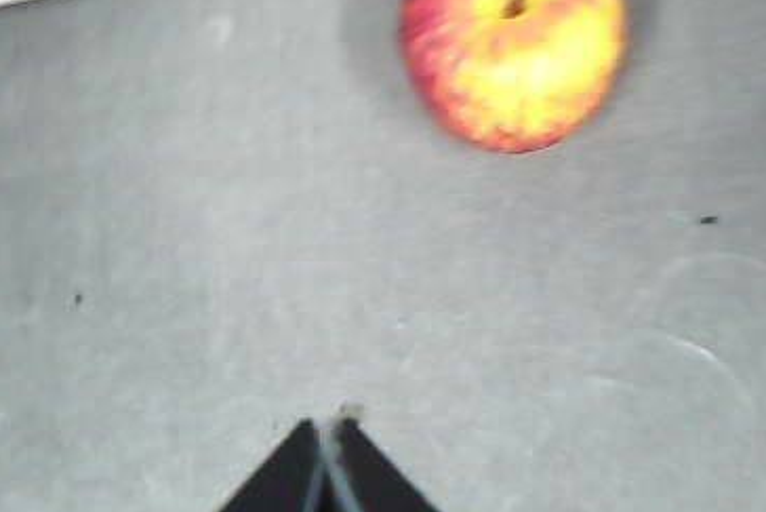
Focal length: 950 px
[request] what's the forward distance to the apple from the fingertips along the approach axis
(A) 10.1 cm
(B) 5.4 cm
(C) 18.8 cm
[reply] C
[request] Before approaching the apple, how far must I move horizontally and vertically to be lined up?
(A) right by 5.8 cm; down by 3.1 cm
(B) left by 5.8 cm; up by 3.1 cm
(C) left by 5.8 cm; down by 3.1 cm
(D) right by 5.8 cm; up by 3.1 cm
[reply] D
